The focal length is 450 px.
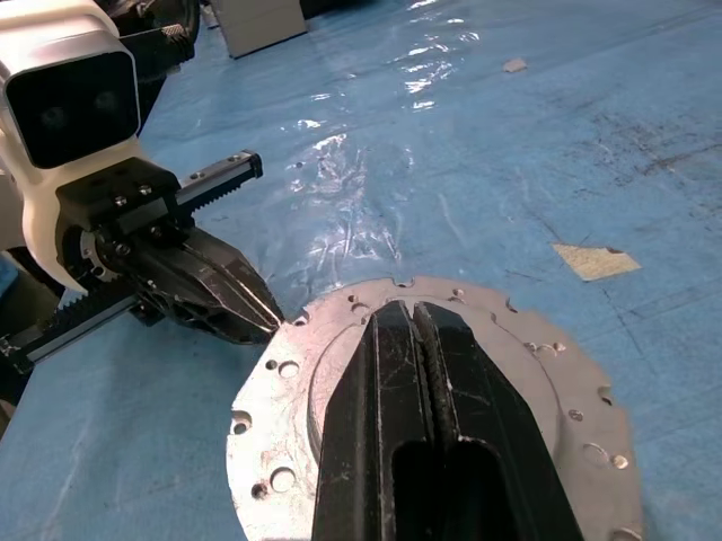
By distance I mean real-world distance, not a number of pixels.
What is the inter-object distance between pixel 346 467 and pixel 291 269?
183 millimetres

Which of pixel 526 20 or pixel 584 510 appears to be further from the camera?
pixel 526 20

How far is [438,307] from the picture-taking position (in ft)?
0.291

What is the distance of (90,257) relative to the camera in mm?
181

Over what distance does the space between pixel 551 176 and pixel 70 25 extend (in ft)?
0.728

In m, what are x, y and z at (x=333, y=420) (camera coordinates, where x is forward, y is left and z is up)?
(0.067, 0.003, -0.023)

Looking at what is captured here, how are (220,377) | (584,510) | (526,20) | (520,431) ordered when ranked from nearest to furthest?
(520,431)
(584,510)
(220,377)
(526,20)

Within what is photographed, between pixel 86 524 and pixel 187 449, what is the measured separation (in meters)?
0.042

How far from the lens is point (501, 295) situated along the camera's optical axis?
0.136 m

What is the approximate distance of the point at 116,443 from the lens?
185 millimetres

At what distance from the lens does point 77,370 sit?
0.225 meters

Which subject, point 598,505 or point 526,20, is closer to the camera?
point 598,505

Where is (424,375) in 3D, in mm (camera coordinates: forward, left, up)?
(73, -11, -17)

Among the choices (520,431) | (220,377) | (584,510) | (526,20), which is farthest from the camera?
(526,20)

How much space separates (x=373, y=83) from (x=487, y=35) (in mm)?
131

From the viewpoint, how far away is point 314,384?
0.343ft

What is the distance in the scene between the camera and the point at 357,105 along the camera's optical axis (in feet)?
1.275

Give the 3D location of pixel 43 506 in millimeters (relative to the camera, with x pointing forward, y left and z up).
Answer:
(173, 122, -92)

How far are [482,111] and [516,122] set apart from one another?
0.114 ft

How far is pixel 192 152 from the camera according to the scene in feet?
1.338

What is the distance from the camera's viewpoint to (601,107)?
0.281 m

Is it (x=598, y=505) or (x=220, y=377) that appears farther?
(x=220, y=377)

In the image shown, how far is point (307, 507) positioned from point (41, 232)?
15.0 cm
